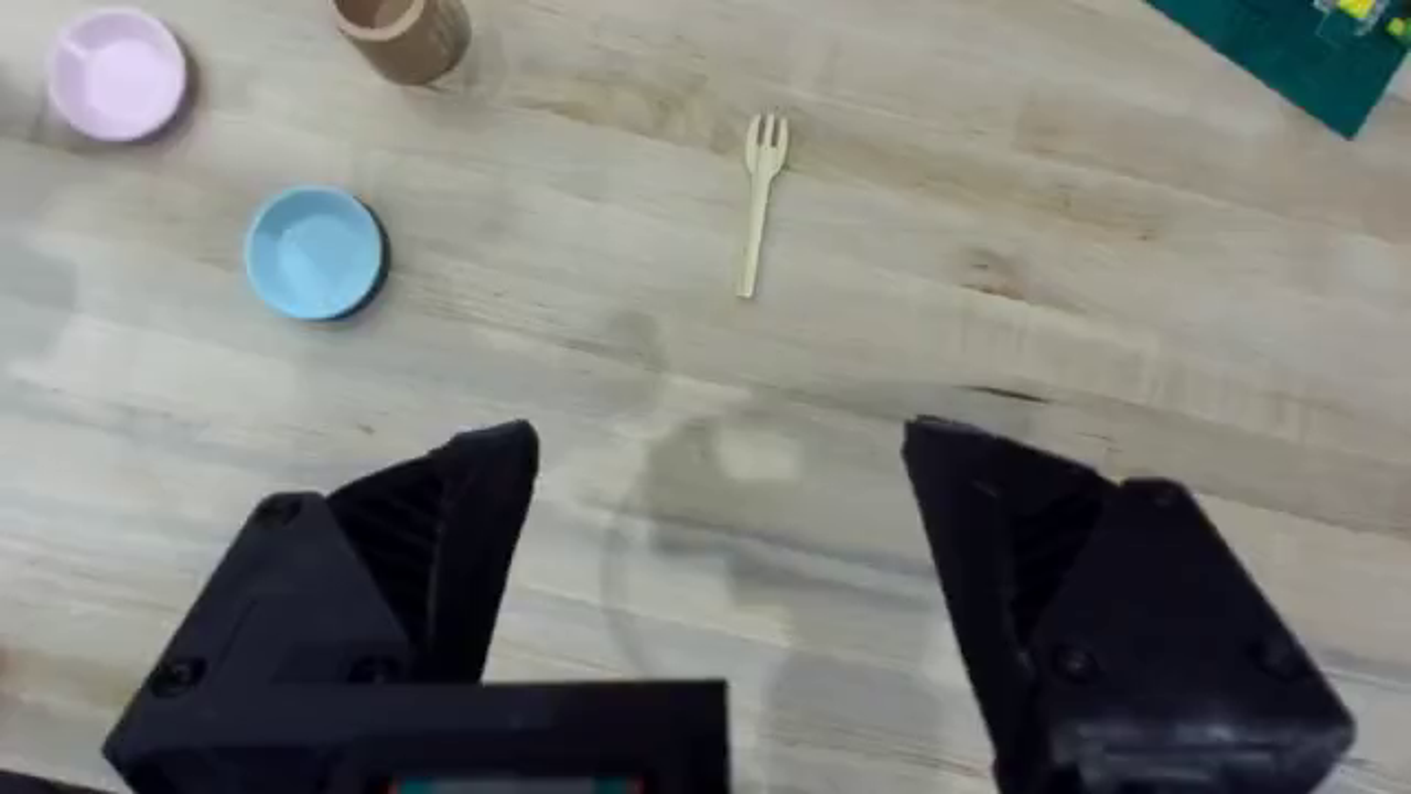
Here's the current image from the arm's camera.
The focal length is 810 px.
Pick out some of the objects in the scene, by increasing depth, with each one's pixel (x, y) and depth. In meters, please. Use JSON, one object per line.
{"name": "pink bowl", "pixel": [113, 73], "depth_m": 0.477}
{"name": "blue bowl", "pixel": [309, 252], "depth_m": 0.480}
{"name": "wooden fork", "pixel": [768, 137], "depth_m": 0.491}
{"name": "dark green mat", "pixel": [1315, 60], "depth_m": 0.505}

